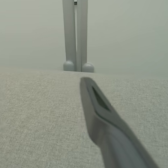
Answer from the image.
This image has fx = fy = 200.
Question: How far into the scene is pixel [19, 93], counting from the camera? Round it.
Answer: Somewhere near 14 in.

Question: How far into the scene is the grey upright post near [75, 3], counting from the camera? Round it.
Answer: Somewhere near 26 in.

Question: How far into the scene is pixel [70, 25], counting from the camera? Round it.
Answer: Somewhere near 27 in.

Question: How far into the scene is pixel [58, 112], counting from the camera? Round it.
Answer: Somewhere near 12 in.

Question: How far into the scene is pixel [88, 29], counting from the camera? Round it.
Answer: Somewhere near 27 in.

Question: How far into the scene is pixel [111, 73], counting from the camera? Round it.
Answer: Somewhere near 30 in.

